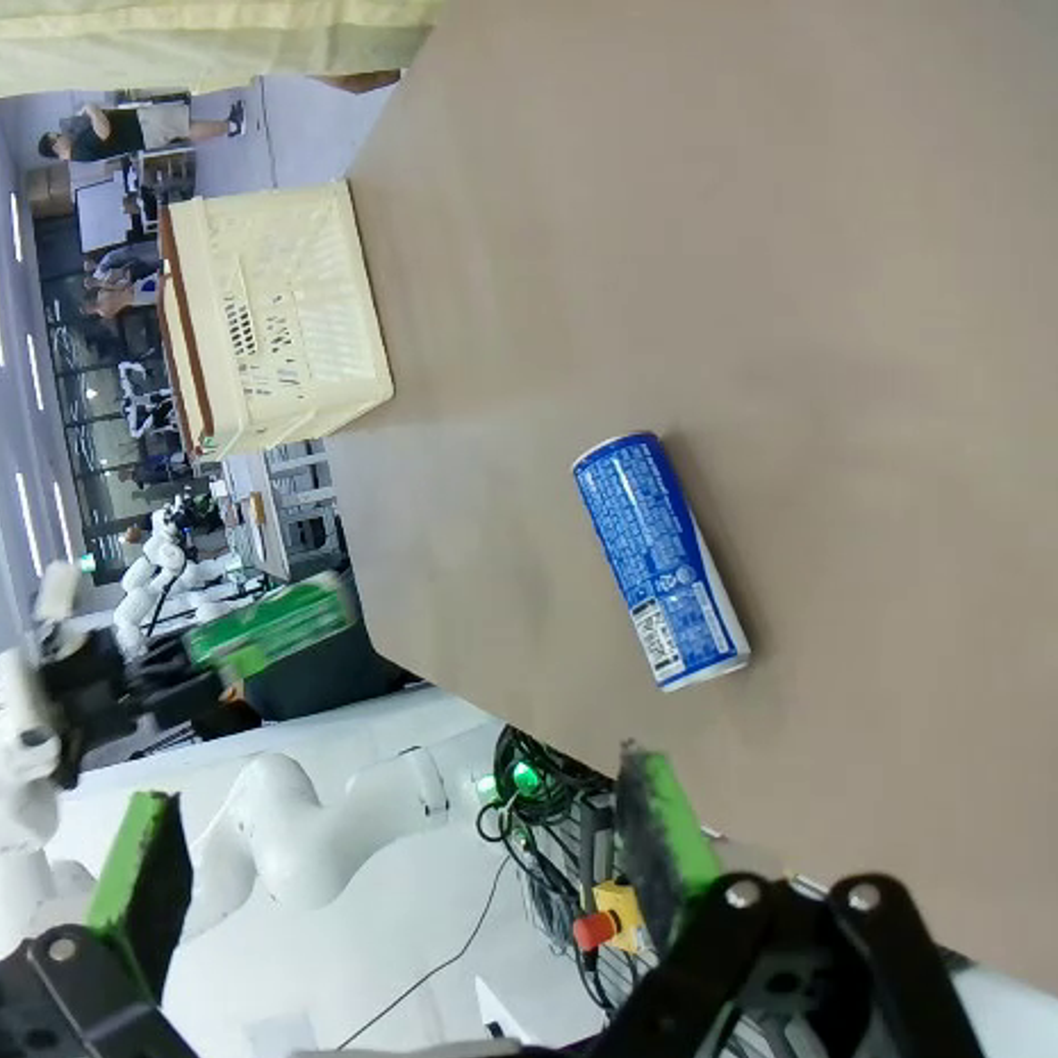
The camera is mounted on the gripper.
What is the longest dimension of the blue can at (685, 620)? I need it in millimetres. 131 mm.
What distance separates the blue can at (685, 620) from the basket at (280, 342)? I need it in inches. 22.2 in.
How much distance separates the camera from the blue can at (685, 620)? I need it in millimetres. 392 mm.
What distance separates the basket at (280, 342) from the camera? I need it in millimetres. 818 mm.
